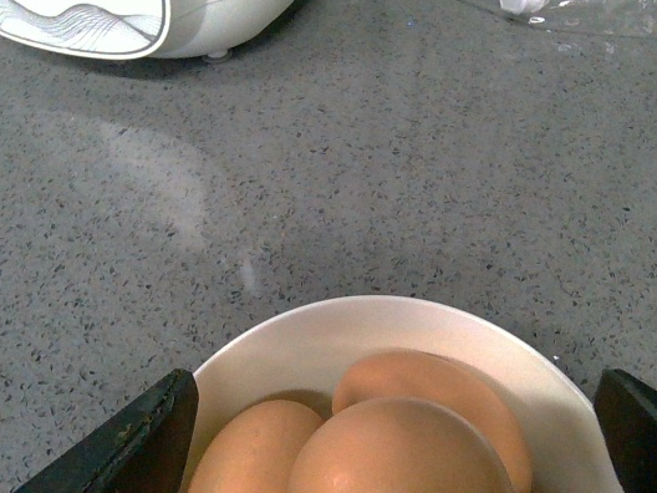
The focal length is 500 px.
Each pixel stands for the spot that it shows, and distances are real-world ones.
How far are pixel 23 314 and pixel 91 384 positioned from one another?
0.047 meters

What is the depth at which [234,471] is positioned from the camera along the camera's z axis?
0.375 feet

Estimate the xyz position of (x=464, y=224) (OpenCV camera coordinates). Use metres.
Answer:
(0.059, -0.009, 0.214)

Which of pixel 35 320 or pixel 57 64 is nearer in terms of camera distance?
pixel 35 320

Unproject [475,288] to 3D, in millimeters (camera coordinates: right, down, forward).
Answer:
(58, 16, 193)

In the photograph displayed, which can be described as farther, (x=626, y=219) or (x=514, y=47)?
(x=514, y=47)

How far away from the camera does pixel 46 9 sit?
0.842 feet

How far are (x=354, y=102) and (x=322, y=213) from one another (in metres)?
0.081

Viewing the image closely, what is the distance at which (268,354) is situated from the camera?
0.437ft

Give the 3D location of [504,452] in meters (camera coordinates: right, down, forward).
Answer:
(0.043, 0.051, 0.117)

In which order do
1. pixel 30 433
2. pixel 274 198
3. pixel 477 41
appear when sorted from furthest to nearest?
pixel 477 41, pixel 274 198, pixel 30 433

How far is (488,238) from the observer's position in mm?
208

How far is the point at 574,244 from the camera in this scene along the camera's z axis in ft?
0.668

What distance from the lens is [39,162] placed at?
0.254 m

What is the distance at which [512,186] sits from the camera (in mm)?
227

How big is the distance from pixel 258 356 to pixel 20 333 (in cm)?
11.6

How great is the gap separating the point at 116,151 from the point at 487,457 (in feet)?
0.773

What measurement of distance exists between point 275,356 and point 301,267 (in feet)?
0.240

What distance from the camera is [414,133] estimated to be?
0.829 feet

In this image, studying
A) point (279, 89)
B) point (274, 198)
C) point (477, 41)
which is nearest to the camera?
point (274, 198)

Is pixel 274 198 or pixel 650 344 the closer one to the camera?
pixel 650 344

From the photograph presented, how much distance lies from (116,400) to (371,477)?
128 millimetres

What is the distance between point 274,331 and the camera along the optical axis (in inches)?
5.24
